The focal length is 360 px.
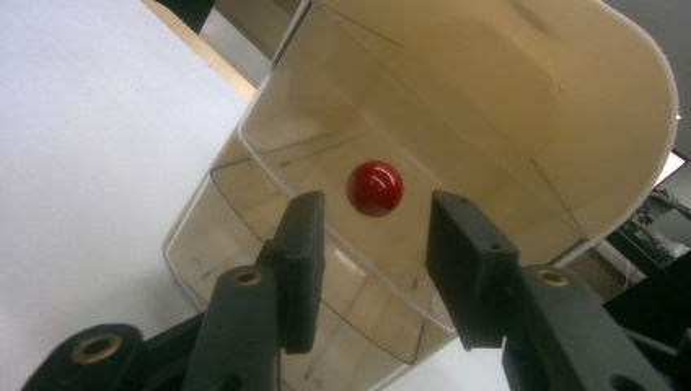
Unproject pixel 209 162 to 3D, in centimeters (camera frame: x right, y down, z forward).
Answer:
(-11.5, -2.8, 30.0)

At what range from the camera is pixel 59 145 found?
0.714 feet

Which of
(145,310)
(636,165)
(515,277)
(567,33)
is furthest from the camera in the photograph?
(145,310)

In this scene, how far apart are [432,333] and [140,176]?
212 mm

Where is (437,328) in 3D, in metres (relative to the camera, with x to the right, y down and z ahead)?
(0.036, 0.052, 0.138)

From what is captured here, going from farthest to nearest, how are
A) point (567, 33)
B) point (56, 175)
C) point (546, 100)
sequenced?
point (546, 100) > point (56, 175) > point (567, 33)

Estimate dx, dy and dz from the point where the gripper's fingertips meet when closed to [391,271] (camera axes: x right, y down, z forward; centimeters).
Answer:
(0.9, 2.3, 2.5)

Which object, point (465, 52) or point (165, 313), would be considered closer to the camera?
point (165, 313)

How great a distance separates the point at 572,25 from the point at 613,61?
0.018 meters

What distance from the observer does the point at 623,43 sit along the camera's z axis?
10.2cm

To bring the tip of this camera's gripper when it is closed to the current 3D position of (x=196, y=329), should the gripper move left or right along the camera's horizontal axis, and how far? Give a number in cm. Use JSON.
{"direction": "left", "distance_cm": 3.7}

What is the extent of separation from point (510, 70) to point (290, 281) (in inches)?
8.65

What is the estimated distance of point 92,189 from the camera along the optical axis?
21.0cm

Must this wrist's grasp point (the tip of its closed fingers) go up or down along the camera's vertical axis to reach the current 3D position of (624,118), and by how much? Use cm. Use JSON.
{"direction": "up", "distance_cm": 3.3}

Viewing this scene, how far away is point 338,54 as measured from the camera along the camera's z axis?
171 mm

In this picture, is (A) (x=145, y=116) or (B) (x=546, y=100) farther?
(A) (x=145, y=116)

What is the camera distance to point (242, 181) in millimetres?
155

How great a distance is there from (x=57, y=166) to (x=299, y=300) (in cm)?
21.2

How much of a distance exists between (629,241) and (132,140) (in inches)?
56.87

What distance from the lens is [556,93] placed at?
0.221 metres

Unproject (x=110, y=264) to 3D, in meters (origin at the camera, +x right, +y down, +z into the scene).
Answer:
(-0.123, 0.036, 0.185)

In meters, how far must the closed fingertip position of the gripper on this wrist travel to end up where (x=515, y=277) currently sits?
0.050

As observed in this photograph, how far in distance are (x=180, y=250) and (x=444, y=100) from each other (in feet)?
0.639

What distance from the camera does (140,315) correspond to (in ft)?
0.577

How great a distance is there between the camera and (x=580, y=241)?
4.39 inches

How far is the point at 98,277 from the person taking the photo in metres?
0.176

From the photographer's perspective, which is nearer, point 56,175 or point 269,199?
point 269,199
